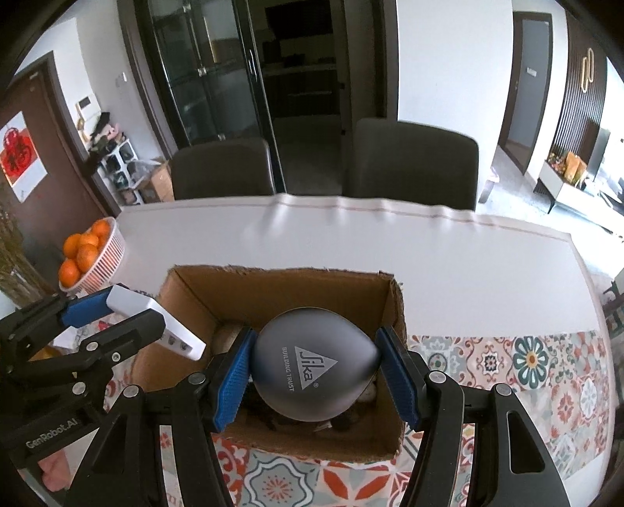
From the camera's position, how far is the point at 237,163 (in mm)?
561

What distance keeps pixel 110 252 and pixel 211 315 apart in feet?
1.339

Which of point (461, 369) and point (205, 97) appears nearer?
point (461, 369)

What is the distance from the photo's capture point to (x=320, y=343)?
0.098 meters

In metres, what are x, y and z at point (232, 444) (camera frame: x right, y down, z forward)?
(-0.111, 0.235, 0.245)

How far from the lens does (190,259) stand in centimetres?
45.7

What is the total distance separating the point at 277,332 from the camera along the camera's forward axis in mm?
104

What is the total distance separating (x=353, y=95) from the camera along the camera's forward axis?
1.133 m

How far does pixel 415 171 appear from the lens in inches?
22.72

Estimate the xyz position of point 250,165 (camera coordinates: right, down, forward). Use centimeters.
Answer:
(-16.4, -26.2, 55.6)

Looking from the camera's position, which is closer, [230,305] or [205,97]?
[230,305]

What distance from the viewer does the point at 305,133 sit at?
2.463 metres

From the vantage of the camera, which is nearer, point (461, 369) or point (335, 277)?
point (335, 277)

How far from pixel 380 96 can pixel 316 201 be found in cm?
104.8

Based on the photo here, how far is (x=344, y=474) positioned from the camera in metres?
0.213

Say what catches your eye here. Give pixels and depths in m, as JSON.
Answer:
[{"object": "open cardboard box", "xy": [280, 289], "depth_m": 0.239}, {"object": "white table", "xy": [467, 265], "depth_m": 0.375}]

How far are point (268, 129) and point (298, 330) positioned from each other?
152.4 cm

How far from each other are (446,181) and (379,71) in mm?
910
